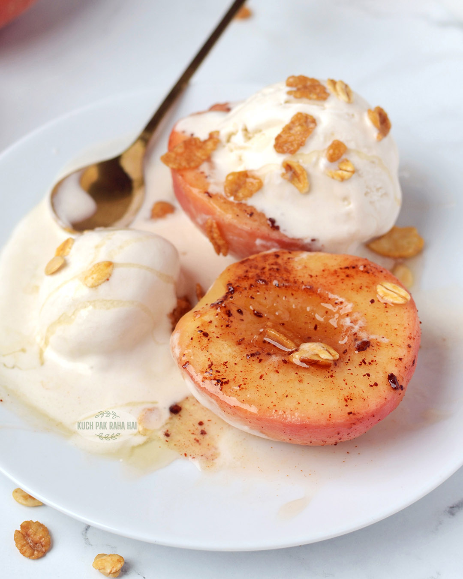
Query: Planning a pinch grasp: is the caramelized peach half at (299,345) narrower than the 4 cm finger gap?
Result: No
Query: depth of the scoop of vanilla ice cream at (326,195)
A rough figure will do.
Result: 29 cm
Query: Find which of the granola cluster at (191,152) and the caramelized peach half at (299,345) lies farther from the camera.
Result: The granola cluster
